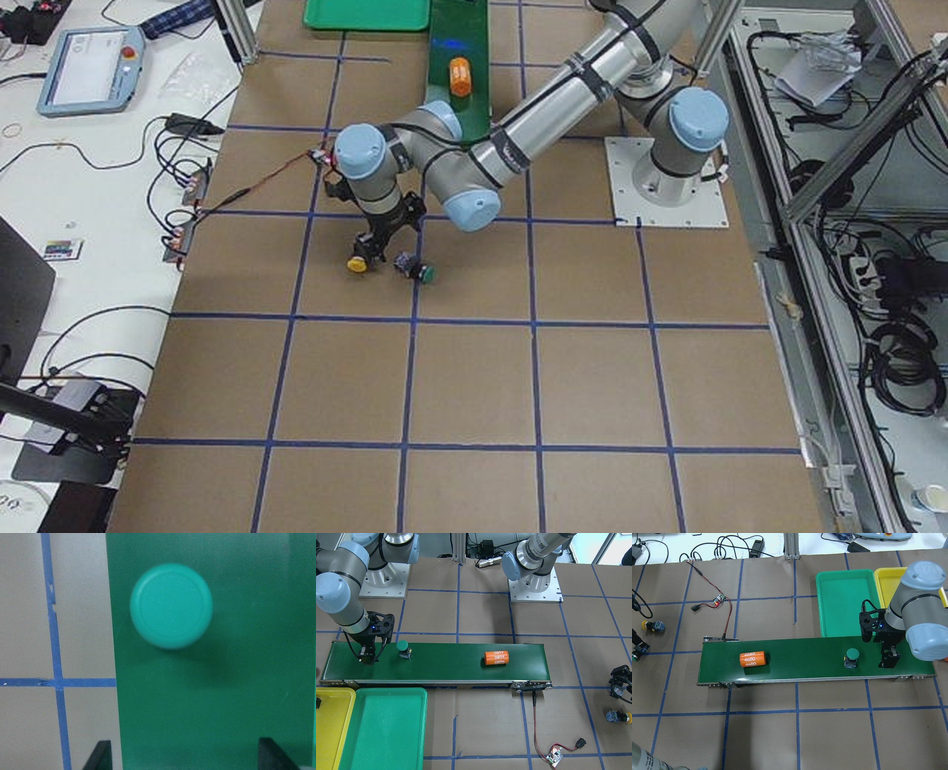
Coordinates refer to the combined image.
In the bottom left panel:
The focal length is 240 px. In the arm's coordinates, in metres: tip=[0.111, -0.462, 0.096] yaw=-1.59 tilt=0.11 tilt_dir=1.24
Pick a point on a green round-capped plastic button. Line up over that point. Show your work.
Green round-capped plastic button: at (170, 605)
Going straight down, the gripper lands at: (185, 727)
Gap right in the image ≈ -0.007 m
Gap up in the image ≈ 0.090 m
Image right, in the arm's axes = (cos(yaw), sin(yaw)) = (cos(-1.59), sin(-1.59)) = (-0.019, -1.000)
Image up, in the arm's axes = (-sin(yaw), cos(yaw)) = (1.000, -0.019)
Move = gap right · image right + gap up · image up = -0.007 · (-0.019, -1.000) + 0.090 · (1.000, -0.019) = (0.090, 0.005) m
Goal = tip + move = (0.111, -0.462) + (0.090, 0.005) = (0.201, -0.457) m
Distance to move = √(0.090² + 0.005²) = 0.090 m
Lined up before the move (within 0.02 m)? 0.090 ≥ 0.02, so no
